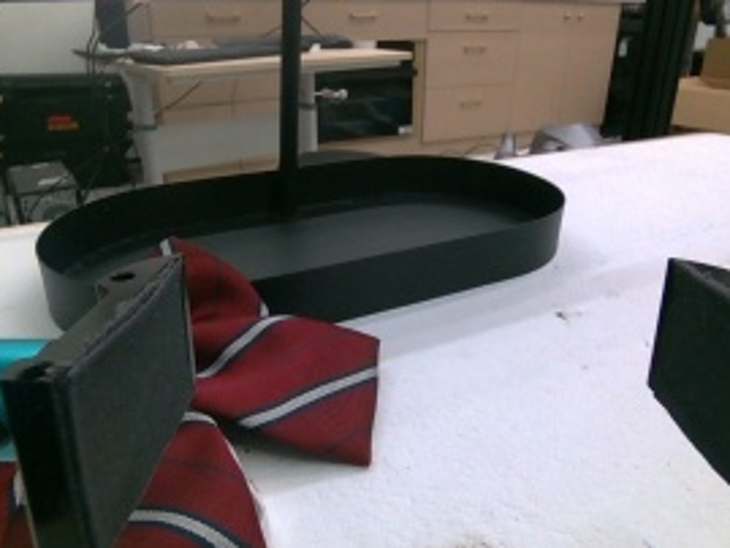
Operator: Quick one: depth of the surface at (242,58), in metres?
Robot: About 1.521 m from the camera.
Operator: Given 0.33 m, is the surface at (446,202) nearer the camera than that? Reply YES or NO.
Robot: NO
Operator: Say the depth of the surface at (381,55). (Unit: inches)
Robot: I'd estimate 64.6 in.
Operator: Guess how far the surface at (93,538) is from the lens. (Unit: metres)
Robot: That's 0.068 m.
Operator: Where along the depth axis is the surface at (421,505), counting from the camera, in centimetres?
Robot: Looks like 17.4 cm.
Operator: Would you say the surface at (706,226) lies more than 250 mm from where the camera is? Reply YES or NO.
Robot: YES
